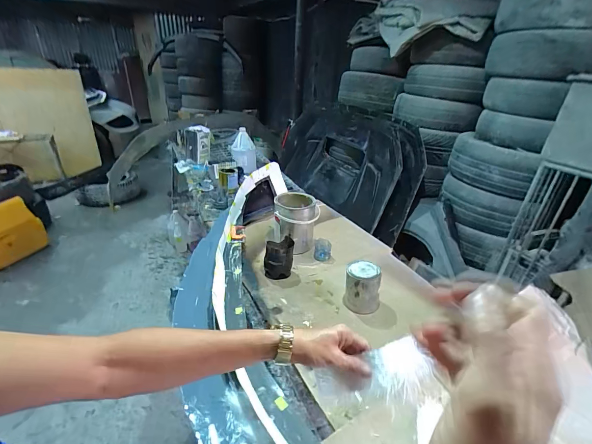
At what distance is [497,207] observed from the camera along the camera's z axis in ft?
5.764

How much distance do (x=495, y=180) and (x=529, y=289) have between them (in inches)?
42.85

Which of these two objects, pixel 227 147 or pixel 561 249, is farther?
pixel 227 147

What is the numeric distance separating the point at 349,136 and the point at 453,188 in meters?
0.947

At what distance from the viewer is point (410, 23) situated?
1894 millimetres

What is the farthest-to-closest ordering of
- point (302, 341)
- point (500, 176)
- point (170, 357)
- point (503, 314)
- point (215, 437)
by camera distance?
point (500, 176)
point (215, 437)
point (302, 341)
point (170, 357)
point (503, 314)

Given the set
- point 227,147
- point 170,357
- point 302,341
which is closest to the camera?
point 170,357

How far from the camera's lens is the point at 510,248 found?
167.0 centimetres

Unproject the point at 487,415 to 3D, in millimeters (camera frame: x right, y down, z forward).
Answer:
(86, 87, 136)

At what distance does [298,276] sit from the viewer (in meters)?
1.087

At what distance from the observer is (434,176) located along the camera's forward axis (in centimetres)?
224.1

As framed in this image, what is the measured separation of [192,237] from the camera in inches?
97.17

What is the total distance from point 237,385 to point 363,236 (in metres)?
0.879

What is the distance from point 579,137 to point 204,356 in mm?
1802

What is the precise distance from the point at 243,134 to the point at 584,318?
1.921 meters

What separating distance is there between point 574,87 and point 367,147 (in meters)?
1.272

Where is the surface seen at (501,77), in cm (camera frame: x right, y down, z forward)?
(116.3, -82.0, 172.2)

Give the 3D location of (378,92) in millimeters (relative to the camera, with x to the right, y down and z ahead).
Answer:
(684, -1074, 2530)

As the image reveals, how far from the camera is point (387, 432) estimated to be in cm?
59.7

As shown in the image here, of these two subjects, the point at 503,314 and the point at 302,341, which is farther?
the point at 302,341

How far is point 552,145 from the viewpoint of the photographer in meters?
1.465

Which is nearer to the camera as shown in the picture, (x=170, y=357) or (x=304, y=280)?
(x=170, y=357)

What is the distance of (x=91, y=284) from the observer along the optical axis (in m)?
2.145
